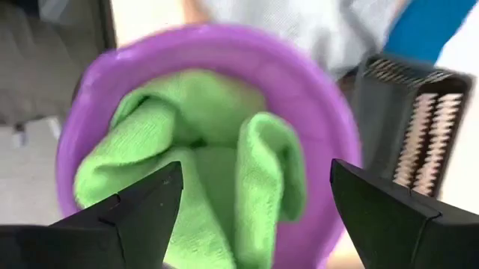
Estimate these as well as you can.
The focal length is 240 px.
To head to the green cloth seen at (190, 119), should the grey cloth seen at (337, 29) move down or up in the image?
A. up B. down

B

In relation to the grey cloth seen at (337, 29), is the green cloth seen at (190, 119) right or left in the image?
A. left B. right

A

Which horizontal direction does the purple bucket seen at (233, 51) take toward the grey cloth seen at (337, 29) in this image, right or left?
A. right B. left

A

In image coordinates, must the purple bucket seen at (233, 51) move up or down to reach the green cloth seen at (190, 119)?
A. down B. up

A

If the grey cloth seen at (337, 29) were pushed to the green cloth seen at (190, 119), would it move closer to the viewer or farther from the viewer?
A. farther B. closer

B

